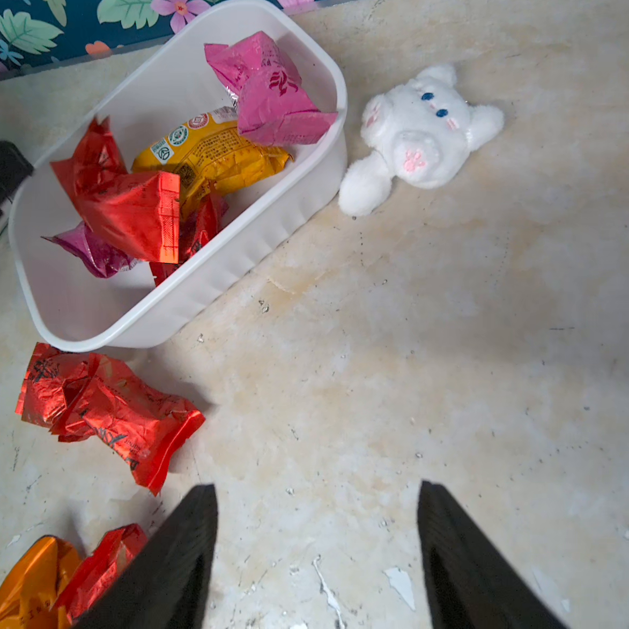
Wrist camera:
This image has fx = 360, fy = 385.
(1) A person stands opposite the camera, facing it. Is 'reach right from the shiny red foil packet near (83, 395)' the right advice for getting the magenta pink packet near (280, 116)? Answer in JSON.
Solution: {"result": "no"}
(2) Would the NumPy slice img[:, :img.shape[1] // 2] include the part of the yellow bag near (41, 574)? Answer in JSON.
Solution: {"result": "yes"}
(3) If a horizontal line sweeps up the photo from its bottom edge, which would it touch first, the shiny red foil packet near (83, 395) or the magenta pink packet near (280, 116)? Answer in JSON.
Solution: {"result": "the shiny red foil packet"}
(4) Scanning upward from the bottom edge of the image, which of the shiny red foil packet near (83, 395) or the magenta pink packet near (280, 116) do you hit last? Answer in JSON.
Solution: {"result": "the magenta pink packet"}
